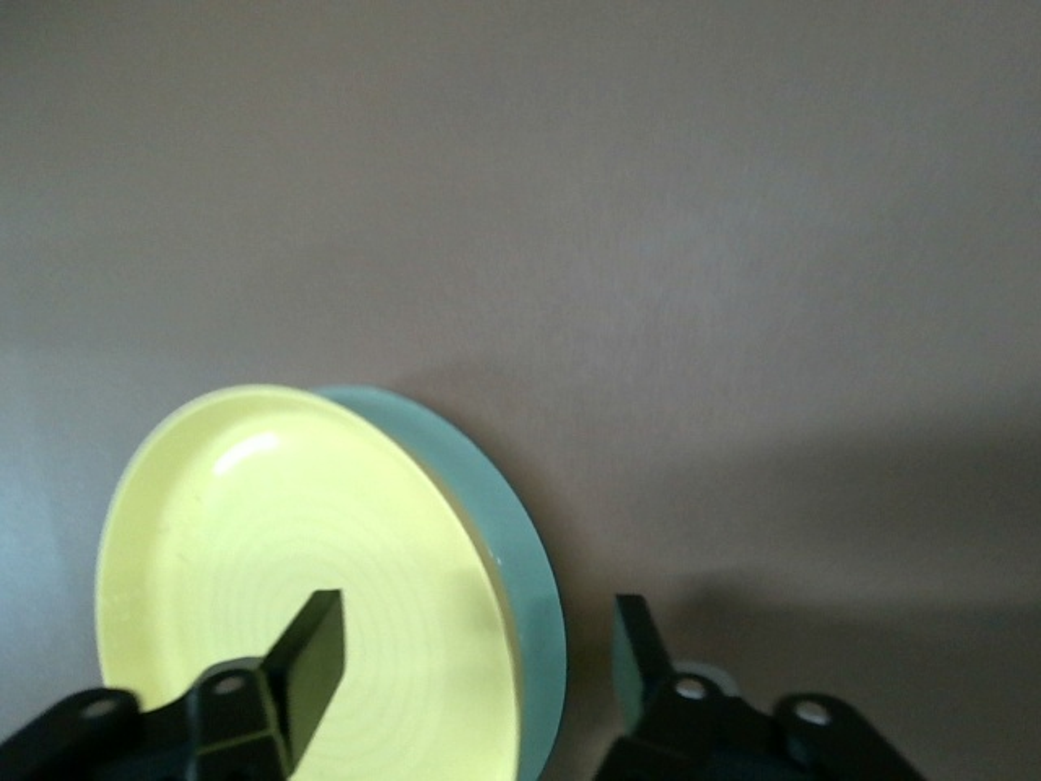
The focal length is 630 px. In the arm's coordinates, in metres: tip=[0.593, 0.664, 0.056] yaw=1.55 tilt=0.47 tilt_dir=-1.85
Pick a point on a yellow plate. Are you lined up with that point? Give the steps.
Yellow plate: at (262, 497)
Where the gripper would land: (566, 567)
Offset right in the picture ≈ -0.114 m
Offset up in the picture ≈ 0.022 m
Picture right, in the arm's axes = (cos(yaw), sin(yaw)) = (cos(1.55), sin(1.55)) = (0.021, 1.000)
Picture up, in the arm's axes = (-sin(yaw), cos(yaw)) = (-1.000, 0.021)
Move = offset right × picture right + offset up × picture up = -0.114 × (0.021, 1.000) + 0.022 × (-1.000, 0.021) = (-0.024, -0.114) m
Target = tip + move = (0.593, 0.664) + (-0.024, -0.114) = (0.569, 0.550) m
Distance to move = √((-0.024)² + (-0.114)²) = 0.116 m
Lined up (within 0.02 m)? 0.116 ≥ 0.02, so no
